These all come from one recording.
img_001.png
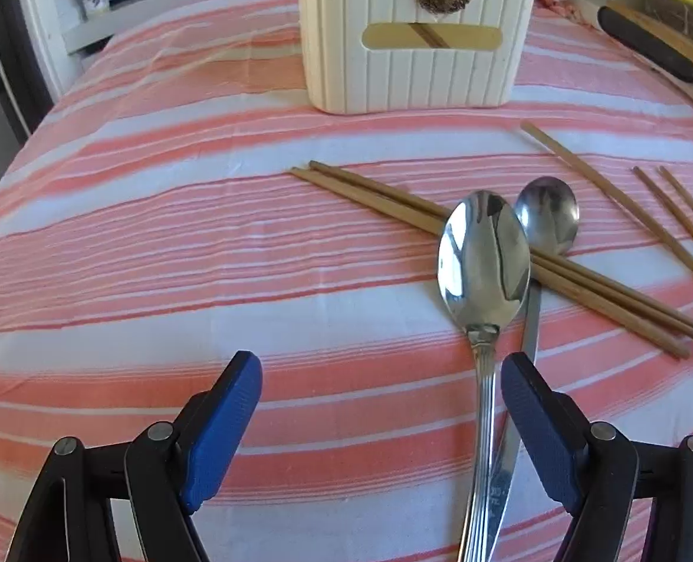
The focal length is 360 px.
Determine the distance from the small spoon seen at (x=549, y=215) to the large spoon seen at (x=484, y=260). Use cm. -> roughly 5 centimeters
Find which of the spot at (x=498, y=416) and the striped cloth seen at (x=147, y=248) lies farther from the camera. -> the striped cloth seen at (x=147, y=248)
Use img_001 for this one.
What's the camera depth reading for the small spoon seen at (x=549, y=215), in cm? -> roughly 15 centimeters
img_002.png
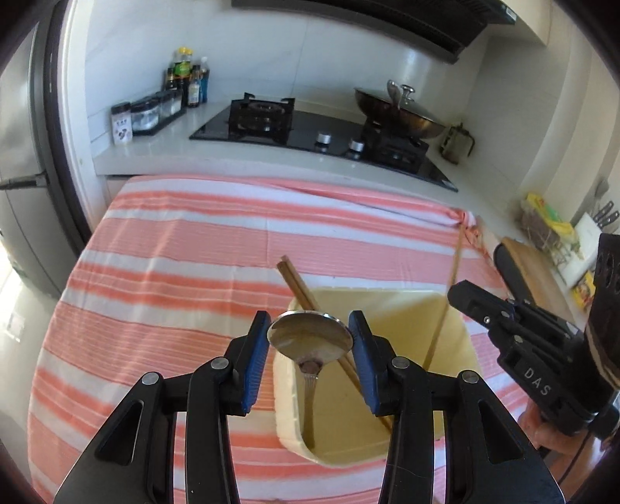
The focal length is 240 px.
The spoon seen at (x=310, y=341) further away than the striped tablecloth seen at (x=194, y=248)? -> no
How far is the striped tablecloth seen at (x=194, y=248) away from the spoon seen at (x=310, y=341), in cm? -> roughly 28 centimeters
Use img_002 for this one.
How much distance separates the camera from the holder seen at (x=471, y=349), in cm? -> roughly 16 centimeters
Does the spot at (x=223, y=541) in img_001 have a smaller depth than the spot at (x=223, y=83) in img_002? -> yes
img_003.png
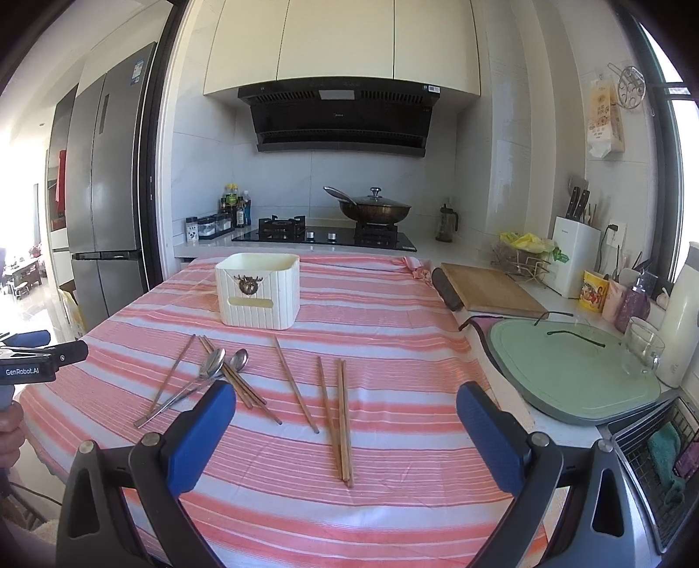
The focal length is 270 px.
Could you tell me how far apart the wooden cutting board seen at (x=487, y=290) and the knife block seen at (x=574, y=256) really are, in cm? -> roughly 38 centimeters
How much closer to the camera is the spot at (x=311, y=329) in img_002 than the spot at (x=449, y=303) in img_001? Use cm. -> 4 centimeters
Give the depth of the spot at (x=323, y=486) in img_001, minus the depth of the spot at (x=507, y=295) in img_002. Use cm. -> -30 centimeters
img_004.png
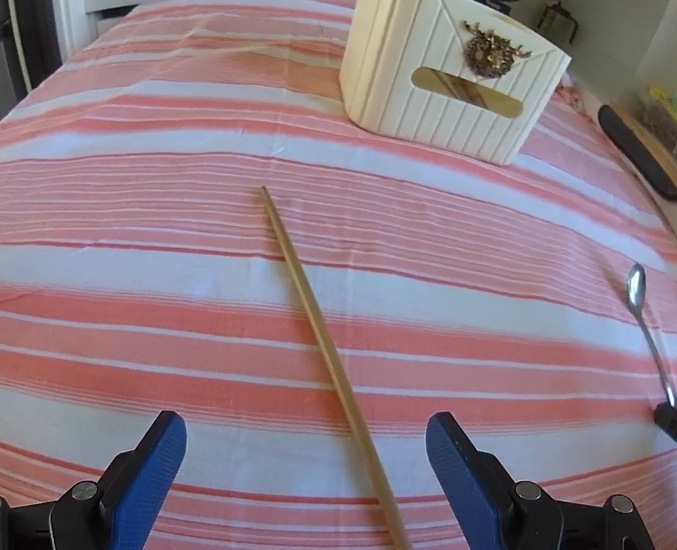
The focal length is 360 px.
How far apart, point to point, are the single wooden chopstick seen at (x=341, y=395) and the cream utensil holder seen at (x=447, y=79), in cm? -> roughly 22 centimeters
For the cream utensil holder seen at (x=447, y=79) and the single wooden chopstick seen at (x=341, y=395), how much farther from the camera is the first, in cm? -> roughly 9 centimeters
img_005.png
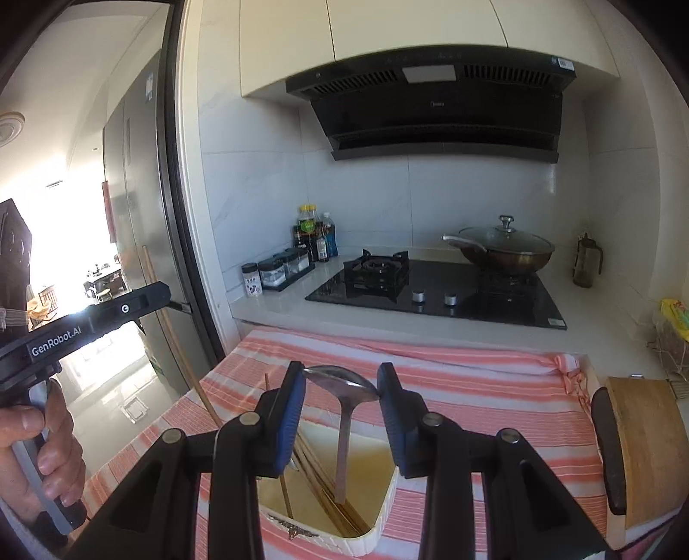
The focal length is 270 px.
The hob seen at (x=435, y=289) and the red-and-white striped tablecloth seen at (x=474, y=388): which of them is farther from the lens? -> the hob
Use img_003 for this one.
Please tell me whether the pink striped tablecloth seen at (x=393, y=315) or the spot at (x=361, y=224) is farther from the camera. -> the spot at (x=361, y=224)
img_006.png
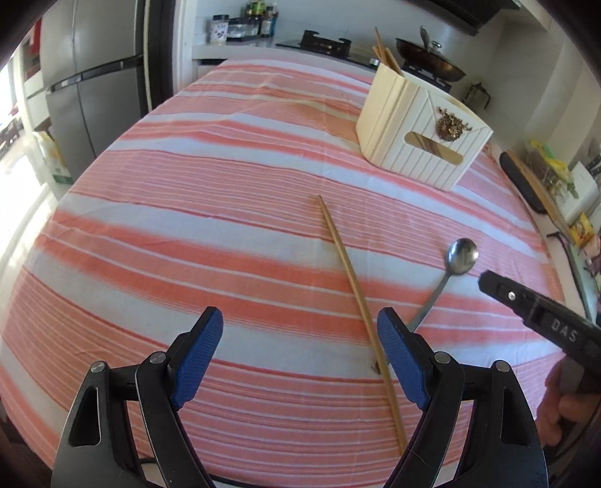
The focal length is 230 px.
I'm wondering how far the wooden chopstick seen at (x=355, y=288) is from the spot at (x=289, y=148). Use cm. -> roughly 18 centimeters
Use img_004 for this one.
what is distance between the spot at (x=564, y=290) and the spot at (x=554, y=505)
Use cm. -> roughly 19 centimeters
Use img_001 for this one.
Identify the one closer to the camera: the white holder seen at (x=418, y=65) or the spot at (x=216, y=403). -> the spot at (x=216, y=403)
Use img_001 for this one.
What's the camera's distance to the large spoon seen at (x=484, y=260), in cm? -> roughly 14 centimeters
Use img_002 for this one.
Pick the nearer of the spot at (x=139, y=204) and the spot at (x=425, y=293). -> the spot at (x=425, y=293)
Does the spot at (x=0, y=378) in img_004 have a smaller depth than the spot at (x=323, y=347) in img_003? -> yes
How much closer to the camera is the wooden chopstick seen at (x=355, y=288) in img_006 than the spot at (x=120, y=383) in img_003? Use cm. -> 15 centimeters
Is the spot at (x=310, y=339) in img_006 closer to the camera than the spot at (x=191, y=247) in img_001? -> yes
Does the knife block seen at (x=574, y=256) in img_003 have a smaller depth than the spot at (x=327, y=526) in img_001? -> no
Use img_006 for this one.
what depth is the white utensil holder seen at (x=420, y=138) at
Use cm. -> roughly 23 centimeters
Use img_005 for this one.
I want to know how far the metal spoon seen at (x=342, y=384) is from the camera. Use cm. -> roughly 12 centimeters
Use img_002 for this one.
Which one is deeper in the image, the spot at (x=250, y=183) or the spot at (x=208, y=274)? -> the spot at (x=250, y=183)
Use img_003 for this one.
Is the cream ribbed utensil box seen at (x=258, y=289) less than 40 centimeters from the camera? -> no
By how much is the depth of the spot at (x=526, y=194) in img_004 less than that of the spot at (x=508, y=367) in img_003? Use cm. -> 4 centimeters
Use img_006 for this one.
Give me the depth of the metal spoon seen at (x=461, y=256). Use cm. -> roughly 20 centimeters
